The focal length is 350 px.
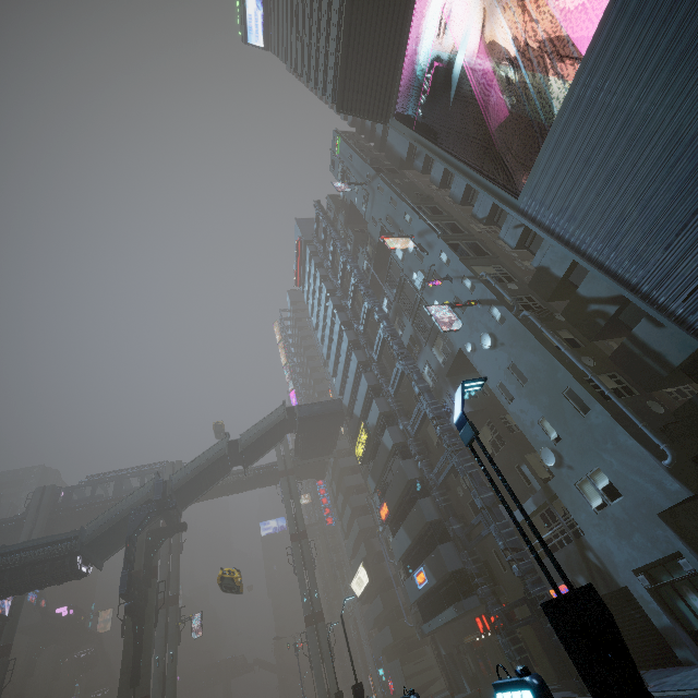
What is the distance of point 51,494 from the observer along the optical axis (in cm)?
4562

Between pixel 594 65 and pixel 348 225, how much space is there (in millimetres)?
30676

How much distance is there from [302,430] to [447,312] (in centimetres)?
2565

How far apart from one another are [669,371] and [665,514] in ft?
17.0

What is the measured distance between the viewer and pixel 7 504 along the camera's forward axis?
236 feet

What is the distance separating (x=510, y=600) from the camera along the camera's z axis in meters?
20.7

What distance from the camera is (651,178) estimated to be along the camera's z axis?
33.8ft

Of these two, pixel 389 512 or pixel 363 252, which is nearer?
pixel 389 512

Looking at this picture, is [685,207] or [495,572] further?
[495,572]

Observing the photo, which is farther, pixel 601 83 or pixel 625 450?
pixel 625 450

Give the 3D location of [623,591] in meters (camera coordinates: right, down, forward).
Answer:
(11.18, 9.89, 14.22)

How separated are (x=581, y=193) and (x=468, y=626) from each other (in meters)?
28.9

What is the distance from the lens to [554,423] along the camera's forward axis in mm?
16344

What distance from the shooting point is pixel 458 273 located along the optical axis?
21.9 m

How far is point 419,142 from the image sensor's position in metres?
21.7

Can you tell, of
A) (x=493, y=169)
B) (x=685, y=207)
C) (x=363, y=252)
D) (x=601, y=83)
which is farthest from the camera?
(x=363, y=252)

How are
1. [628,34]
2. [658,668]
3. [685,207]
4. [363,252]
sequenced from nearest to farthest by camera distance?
1. [685,207]
2. [628,34]
3. [658,668]
4. [363,252]

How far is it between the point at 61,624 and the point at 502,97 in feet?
350

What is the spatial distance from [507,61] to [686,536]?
136 feet

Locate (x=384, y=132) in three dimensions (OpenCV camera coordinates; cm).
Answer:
(335, -2047, 3300)

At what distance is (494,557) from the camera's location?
21.7 m

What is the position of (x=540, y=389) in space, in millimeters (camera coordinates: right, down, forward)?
(9272, 1981, 16906)

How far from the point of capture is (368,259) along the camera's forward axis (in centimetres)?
3594
